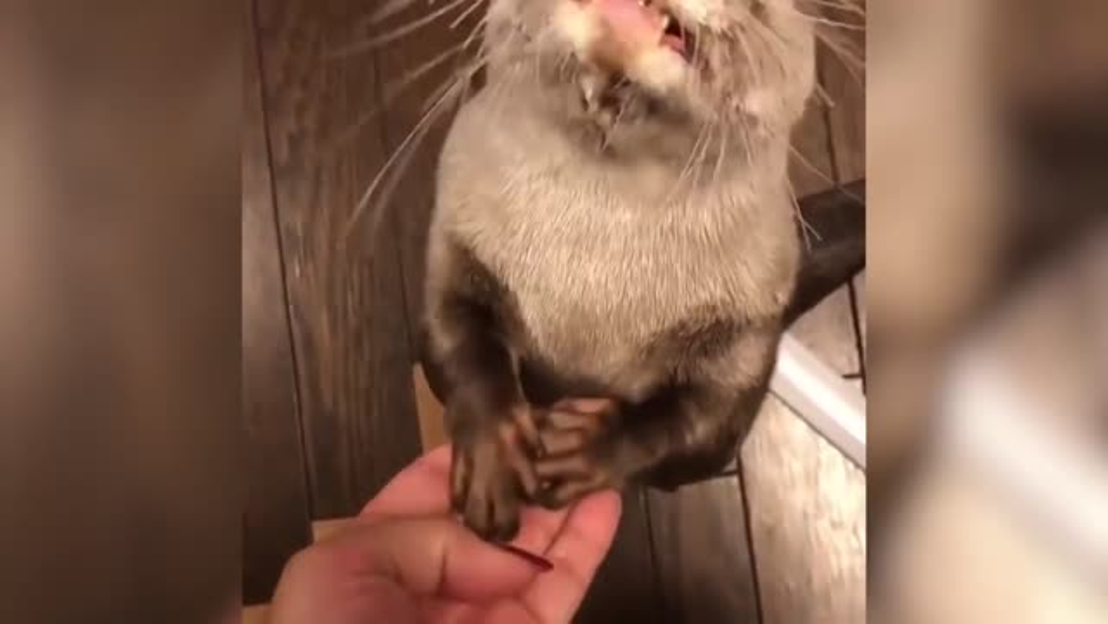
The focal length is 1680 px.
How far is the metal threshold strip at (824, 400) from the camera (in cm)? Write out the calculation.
Edges: (785, 333), (863, 468)
Actual size ~ 7.8 cm
Size in pixels = sqrt((863 - 785)**2 + (468 - 333)**2) = 156 px
Distance = focal length * actual size / size in pixels = 1680 * 7.8 / 156 = 84.0 cm
